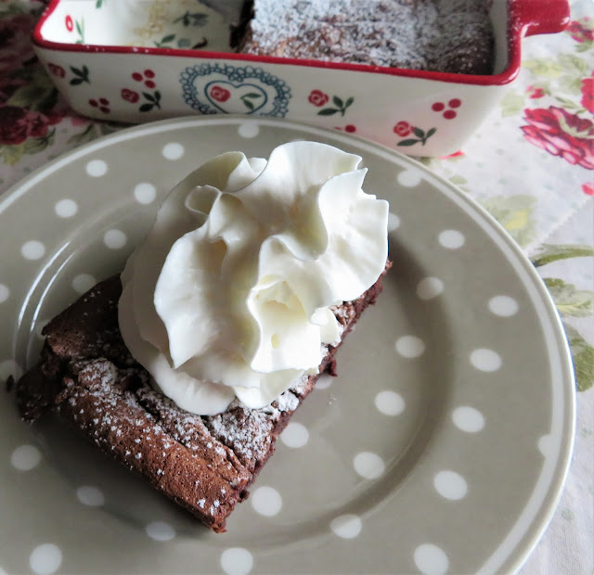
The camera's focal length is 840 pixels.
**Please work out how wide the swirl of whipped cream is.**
Approximately 91 millimeters

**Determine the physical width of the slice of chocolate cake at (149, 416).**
Approximately 77 millimeters

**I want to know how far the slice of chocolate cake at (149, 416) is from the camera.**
Approximately 260 millimeters

